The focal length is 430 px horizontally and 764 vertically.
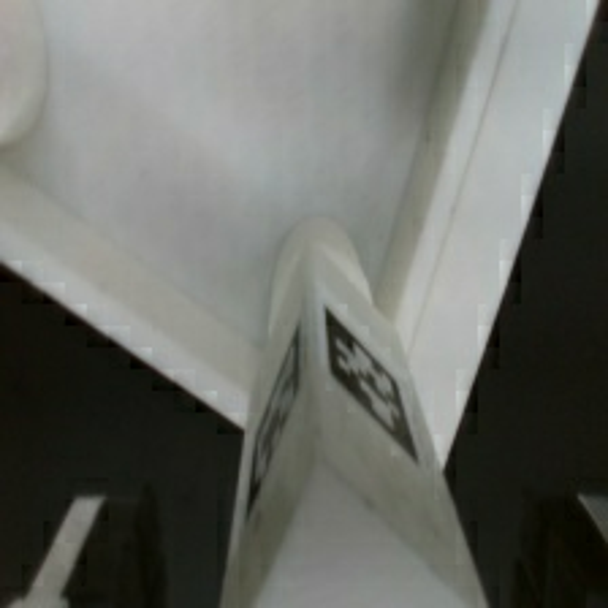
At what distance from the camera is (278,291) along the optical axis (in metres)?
0.13

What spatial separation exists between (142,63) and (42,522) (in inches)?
4.26

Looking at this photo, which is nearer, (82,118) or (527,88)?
(527,88)

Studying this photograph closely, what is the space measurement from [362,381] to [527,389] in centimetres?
11.1

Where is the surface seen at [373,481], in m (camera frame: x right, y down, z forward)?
(0.010, 0.015, 0.063)

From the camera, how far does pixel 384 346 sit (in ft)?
0.34

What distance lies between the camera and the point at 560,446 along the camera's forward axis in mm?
169

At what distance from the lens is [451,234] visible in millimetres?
126

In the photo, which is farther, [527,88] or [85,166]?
[85,166]

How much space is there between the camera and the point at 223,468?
0.17 meters

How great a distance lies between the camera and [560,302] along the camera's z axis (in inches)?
6.28

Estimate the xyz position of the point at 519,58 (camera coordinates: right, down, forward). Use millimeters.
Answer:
(58, -37, 119)

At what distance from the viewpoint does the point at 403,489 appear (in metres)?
0.07

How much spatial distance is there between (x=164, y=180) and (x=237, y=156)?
2.5 centimetres

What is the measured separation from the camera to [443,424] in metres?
0.14

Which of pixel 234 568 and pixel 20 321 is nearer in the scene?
pixel 234 568

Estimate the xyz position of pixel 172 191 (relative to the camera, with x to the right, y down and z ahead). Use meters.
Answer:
(-0.046, -0.021, 0.147)

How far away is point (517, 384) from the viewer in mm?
164

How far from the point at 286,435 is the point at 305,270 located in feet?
0.12

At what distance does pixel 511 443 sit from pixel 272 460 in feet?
0.41

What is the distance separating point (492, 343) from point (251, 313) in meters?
0.09

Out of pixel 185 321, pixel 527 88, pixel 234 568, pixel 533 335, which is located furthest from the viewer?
pixel 533 335

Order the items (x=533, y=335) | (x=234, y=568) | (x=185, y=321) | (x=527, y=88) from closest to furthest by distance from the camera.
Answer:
(x=234, y=568) < (x=527, y=88) < (x=185, y=321) < (x=533, y=335)
